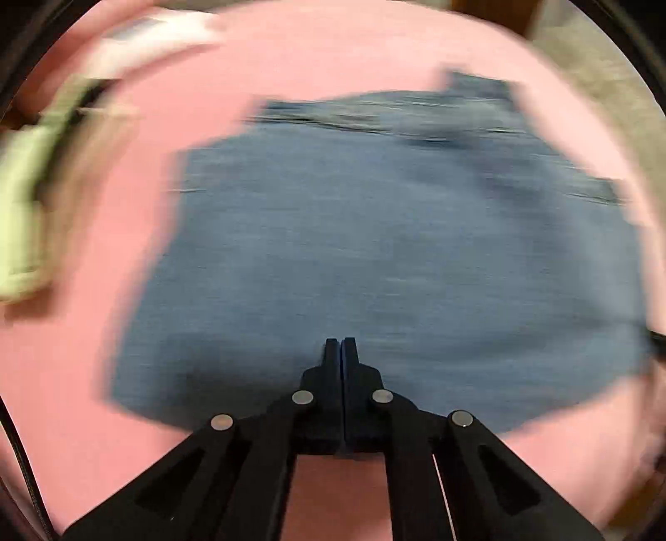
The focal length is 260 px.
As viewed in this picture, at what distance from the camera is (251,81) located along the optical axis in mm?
201

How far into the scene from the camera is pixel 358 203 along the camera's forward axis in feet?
0.496

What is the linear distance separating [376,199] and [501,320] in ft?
0.355

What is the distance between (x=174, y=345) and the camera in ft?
0.453

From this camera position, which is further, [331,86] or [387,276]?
[331,86]

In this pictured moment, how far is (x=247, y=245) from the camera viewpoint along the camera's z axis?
0.154 meters

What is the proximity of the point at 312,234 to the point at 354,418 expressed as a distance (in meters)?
0.107

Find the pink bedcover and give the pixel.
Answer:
(103, 415)

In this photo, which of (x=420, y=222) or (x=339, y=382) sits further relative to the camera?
(x=420, y=222)

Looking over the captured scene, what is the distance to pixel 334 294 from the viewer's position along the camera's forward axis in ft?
0.452

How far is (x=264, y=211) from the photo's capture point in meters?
0.158

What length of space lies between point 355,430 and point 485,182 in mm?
188

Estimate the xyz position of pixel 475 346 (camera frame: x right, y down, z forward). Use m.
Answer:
(0.083, 0.036, 0.127)

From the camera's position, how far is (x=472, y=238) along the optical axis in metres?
0.146

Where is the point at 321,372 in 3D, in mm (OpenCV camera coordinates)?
(-4, 34, 94)

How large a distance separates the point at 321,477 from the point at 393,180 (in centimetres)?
18.2

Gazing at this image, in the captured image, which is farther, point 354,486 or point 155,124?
point 155,124

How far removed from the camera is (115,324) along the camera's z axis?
0.141 m
